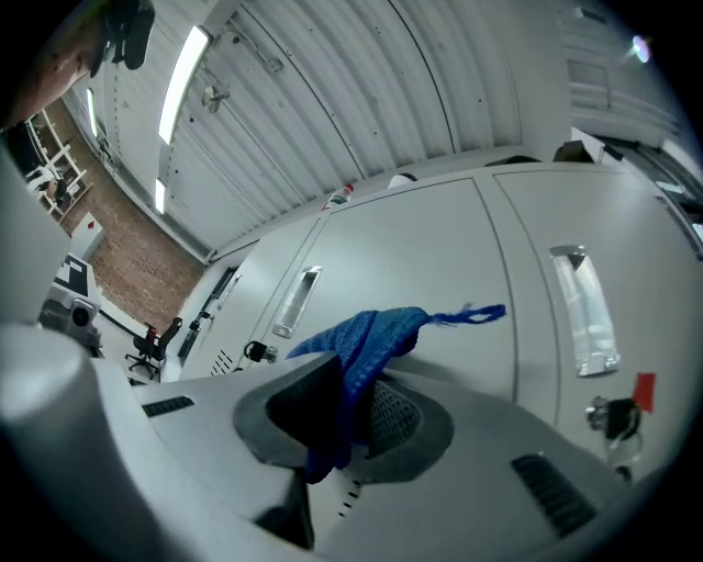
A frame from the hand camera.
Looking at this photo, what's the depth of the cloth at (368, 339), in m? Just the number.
0.092
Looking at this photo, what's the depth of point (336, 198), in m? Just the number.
0.457
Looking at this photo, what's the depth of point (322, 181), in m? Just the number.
1.409
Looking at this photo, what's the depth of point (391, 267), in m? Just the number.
0.171
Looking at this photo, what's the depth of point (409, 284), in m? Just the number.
0.148
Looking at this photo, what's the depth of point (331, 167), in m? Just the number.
1.269
